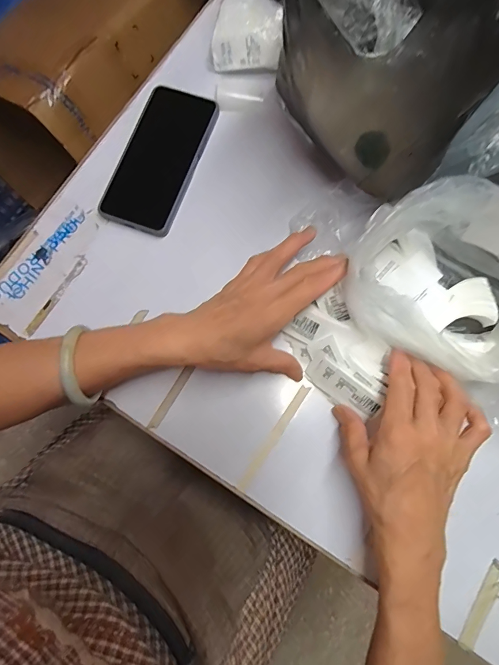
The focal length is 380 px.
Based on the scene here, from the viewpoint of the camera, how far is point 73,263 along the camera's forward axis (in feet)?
1.30

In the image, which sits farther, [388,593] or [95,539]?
[95,539]

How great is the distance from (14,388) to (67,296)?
13.3cm

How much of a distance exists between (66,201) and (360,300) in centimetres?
32.3

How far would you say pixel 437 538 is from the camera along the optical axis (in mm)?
275

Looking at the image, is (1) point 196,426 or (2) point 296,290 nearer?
(2) point 296,290

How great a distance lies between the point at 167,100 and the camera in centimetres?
41.7

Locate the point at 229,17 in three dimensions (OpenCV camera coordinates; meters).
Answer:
(-0.022, -0.340, 0.411)

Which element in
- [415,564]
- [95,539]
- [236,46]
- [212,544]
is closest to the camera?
[415,564]

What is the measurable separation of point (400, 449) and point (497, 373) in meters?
0.10

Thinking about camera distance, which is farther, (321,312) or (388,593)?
(321,312)

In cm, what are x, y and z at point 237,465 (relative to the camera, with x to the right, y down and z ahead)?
(-1.2, 12.5, 35.9)

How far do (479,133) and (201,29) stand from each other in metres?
0.33

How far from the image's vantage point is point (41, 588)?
0.29 metres

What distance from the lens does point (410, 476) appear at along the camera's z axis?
277mm

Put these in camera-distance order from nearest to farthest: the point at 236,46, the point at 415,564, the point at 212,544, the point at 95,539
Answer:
the point at 415,564 < the point at 95,539 < the point at 212,544 < the point at 236,46

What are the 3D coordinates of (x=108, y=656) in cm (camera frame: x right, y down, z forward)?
(-9.5, 21.9, 25.7)

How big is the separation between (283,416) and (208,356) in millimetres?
103

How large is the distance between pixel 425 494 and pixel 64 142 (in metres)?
0.66

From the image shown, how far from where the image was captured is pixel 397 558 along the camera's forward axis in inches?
10.60

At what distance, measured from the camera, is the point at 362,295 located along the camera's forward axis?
323 millimetres

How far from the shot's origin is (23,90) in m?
0.56

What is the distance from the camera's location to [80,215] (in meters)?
0.41
